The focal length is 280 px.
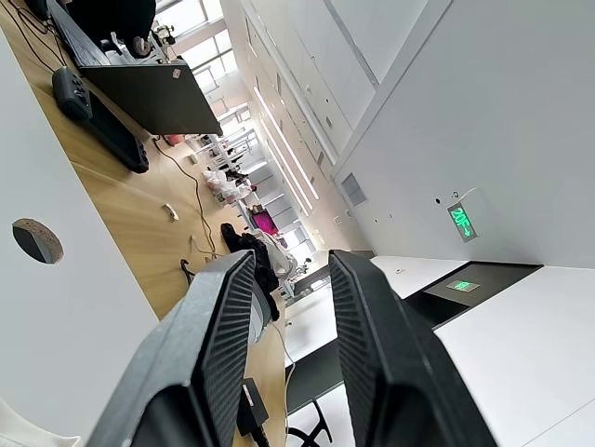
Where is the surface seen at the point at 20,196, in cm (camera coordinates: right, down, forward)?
(-26.5, -4.3, 27.0)

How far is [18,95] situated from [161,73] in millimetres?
321

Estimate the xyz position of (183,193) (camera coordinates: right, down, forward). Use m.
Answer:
(-0.346, -0.148, 0.876)

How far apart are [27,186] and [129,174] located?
0.308m

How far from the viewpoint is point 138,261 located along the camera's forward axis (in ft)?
1.372

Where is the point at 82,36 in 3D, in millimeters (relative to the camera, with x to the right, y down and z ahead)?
(-554, -531, 723)

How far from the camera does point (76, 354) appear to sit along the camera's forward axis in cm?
23.7

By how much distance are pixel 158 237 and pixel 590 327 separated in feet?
6.567

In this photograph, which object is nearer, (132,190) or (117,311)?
(117,311)

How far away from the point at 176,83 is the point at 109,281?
514 millimetres

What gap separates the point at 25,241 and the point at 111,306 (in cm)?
10.0

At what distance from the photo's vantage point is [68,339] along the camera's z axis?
0.775ft

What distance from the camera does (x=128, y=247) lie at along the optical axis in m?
0.417

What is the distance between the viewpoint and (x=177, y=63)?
1.925 ft

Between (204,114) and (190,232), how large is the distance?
0.327m

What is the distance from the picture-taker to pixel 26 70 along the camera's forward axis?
0.399m

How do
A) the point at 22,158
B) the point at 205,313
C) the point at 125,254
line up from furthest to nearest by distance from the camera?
the point at 125,254, the point at 22,158, the point at 205,313

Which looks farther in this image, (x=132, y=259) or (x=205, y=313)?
(x=132, y=259)

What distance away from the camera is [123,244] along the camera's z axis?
15.96 inches

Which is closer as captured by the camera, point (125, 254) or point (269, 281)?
point (125, 254)

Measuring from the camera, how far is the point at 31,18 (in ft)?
1.650

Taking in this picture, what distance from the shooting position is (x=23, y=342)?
0.200 metres

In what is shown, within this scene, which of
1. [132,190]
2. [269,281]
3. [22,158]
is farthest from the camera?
[269,281]
